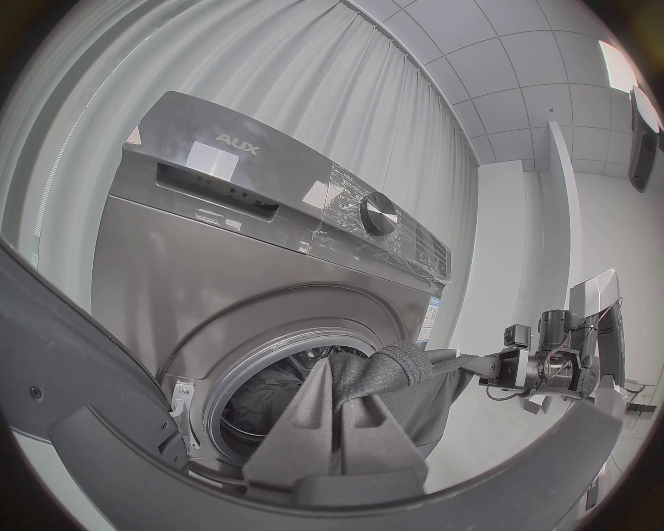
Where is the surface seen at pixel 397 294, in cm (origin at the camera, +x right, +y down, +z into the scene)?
(11.1, 5.0, 28.8)

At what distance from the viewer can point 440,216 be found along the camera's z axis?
4.540ft

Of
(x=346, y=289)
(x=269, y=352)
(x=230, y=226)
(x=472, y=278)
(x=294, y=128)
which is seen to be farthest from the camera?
(x=472, y=278)

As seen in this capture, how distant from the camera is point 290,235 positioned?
0.587ft

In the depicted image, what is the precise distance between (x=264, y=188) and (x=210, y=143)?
0.069 meters

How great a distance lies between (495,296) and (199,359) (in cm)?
270.4

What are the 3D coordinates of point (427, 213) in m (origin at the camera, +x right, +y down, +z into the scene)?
(0.745, -0.399, 1.256)

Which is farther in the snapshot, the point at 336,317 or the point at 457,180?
the point at 457,180

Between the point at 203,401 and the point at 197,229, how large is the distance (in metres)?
0.199

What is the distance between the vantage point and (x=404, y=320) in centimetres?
31.6

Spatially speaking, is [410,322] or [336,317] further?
[410,322]

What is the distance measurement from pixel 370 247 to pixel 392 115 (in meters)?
1.287

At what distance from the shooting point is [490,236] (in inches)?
73.92

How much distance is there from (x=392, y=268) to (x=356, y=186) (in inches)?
5.17

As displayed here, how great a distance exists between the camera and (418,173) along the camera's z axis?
114.7 cm

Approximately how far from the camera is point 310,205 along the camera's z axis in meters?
0.180

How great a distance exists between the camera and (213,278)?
149 millimetres

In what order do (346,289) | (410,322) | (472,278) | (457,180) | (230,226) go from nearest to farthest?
(230,226) → (346,289) → (410,322) → (457,180) → (472,278)

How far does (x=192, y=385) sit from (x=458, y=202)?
2.258 meters

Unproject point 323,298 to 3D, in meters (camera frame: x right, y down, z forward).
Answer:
(-0.009, 0.041, 0.220)

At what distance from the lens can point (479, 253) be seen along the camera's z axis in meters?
1.965

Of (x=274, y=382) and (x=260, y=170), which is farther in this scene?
(x=274, y=382)

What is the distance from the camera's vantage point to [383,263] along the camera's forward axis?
0.254m
